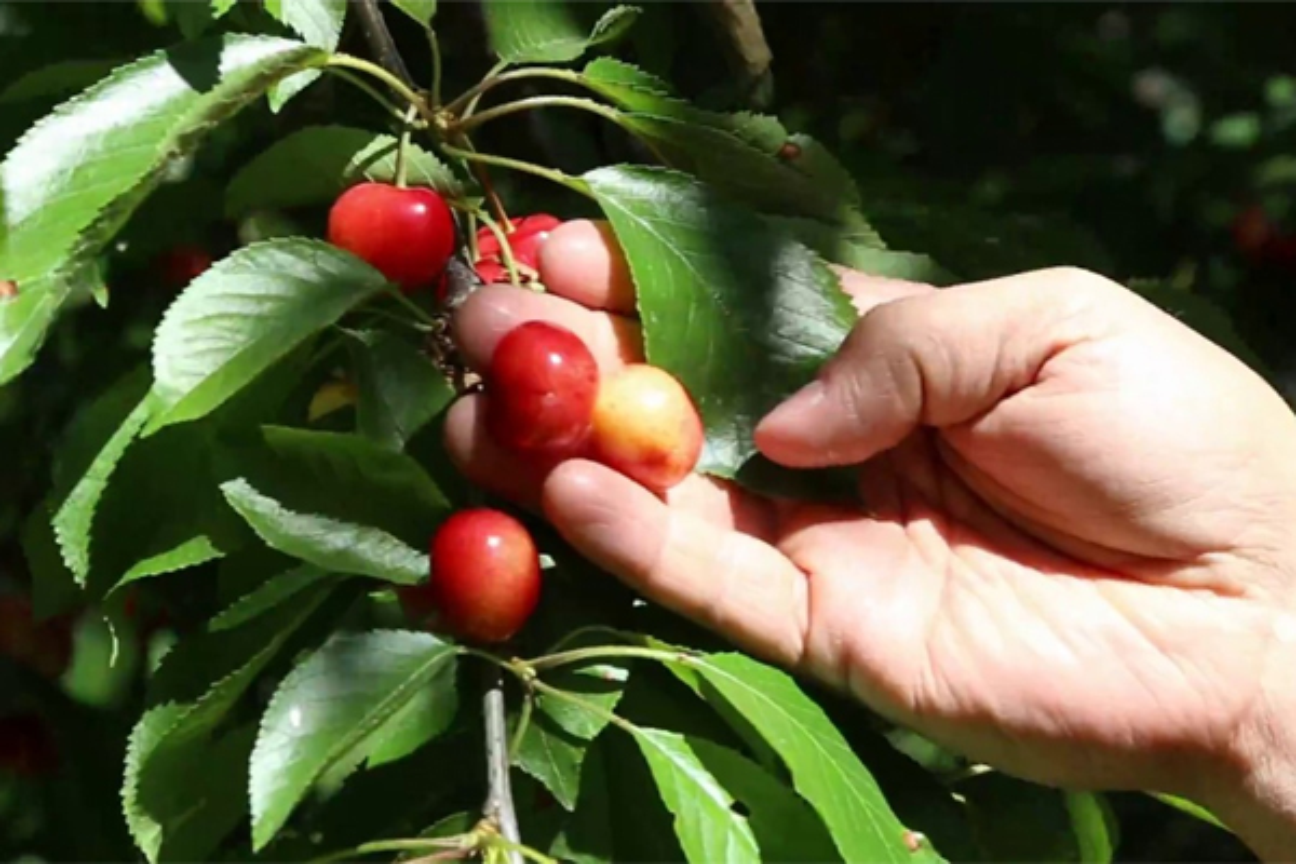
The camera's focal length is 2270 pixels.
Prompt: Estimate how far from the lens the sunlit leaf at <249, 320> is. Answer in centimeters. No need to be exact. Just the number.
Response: 39

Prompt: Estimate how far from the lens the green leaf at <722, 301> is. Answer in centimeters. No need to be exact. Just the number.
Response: 42

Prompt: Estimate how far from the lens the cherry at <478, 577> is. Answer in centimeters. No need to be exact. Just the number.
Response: 39

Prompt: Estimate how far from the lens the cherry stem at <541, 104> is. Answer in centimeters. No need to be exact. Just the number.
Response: 44

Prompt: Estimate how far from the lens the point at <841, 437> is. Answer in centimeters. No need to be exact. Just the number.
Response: 42

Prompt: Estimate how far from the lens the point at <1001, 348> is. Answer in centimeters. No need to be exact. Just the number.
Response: 44

